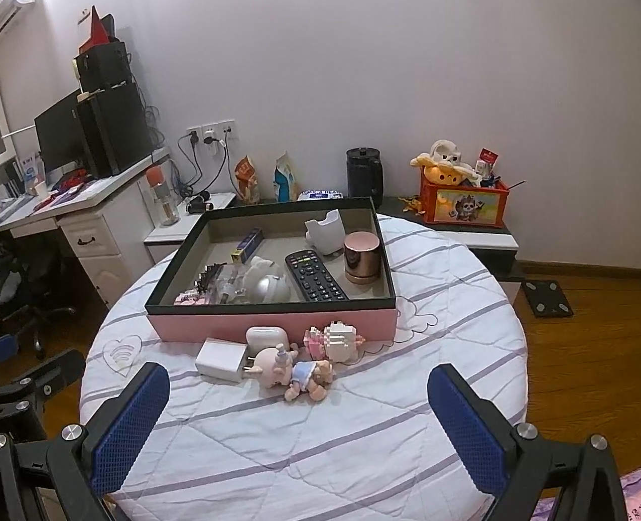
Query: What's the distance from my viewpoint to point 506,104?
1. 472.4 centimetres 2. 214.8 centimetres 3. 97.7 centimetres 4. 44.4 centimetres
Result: 3
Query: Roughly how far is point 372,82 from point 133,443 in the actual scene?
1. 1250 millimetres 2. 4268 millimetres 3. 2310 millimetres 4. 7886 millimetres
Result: 1
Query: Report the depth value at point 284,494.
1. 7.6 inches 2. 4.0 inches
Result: 1
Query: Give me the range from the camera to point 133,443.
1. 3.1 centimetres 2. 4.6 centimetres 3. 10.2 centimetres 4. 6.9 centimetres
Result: 4
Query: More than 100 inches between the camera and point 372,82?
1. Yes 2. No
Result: 2
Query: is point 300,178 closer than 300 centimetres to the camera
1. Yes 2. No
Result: 1
